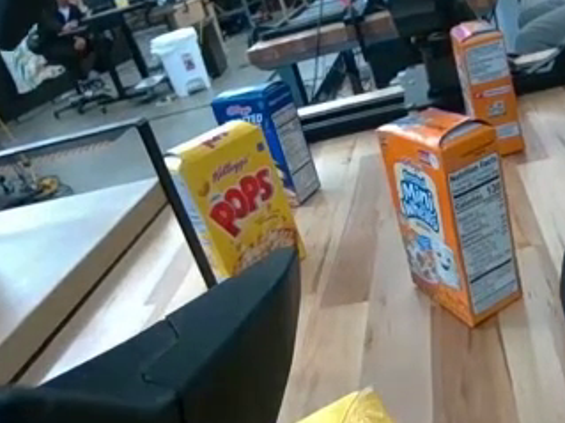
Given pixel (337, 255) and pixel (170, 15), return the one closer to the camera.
Pixel (337, 255) is nearer.
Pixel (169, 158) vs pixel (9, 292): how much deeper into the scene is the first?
The gap is 0.190 m.
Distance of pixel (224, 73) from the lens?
It's about 4.867 m away.
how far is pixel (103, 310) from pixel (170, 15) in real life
That's roughly 4.552 m.
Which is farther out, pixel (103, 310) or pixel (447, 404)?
Pixel (103, 310), I'd say.
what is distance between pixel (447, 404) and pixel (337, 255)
About 0.198 m, straight-line.
